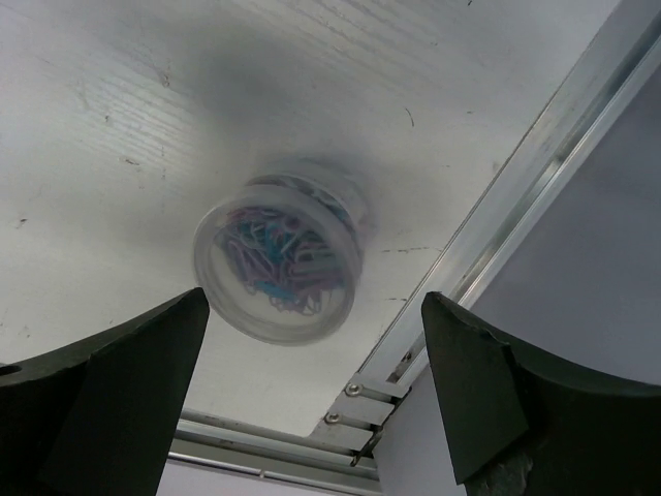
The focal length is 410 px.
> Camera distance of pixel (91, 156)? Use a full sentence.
The camera is separated from pixel (91, 156) by 0.162 metres.
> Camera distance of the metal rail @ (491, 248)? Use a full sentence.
The camera is separated from the metal rail @ (491, 248) by 0.229 metres.
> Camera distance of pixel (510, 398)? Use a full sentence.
The camera is separated from pixel (510, 398) by 0.078 metres.
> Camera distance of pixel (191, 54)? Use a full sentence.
The camera is separated from pixel (191, 54) by 0.150 metres.
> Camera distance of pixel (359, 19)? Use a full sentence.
The camera is separated from pixel (359, 19) by 0.152 metres.
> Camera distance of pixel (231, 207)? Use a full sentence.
The camera is separated from pixel (231, 207) by 0.167 metres.
